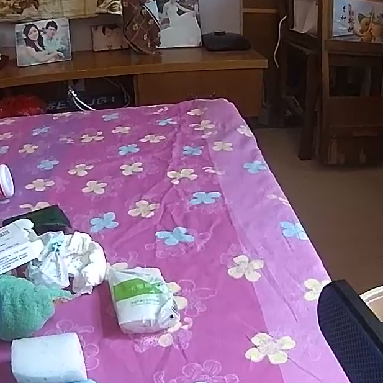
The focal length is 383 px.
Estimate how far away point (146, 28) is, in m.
1.57
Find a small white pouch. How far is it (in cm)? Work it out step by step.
Location: (140, 298)
Edge pixels: (112, 304), (170, 290)
Span in pixels = sqrt((170 - 112)**2 + (304 - 290)**2) = 60 px
Physical span ~ 5.5 cm
Depth = focal length * physical span / span in pixels = 383 * 5.5 / 60 = 35.1 cm
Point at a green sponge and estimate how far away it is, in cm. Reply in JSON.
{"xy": [19, 304], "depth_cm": 29.4}
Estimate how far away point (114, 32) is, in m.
1.68
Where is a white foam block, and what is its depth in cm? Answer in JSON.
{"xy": [47, 361], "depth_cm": 25.8}
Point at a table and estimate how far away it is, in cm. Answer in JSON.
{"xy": [213, 165], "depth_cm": 59.7}
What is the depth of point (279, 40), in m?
1.68
